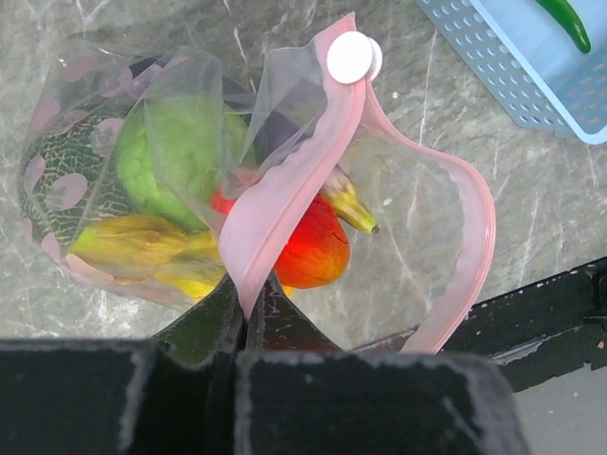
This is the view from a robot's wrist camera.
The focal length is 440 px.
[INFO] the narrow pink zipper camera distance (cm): 12.2
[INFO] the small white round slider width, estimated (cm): 1.7
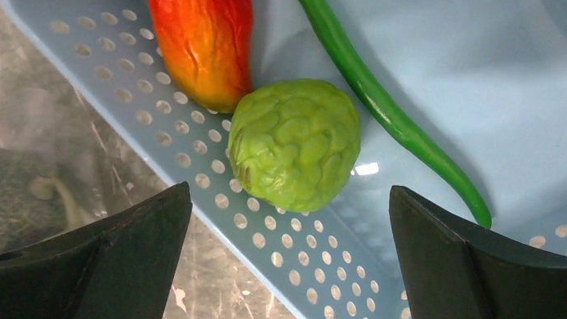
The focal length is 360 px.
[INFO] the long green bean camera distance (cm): 20.0
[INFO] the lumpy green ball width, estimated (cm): 6.9
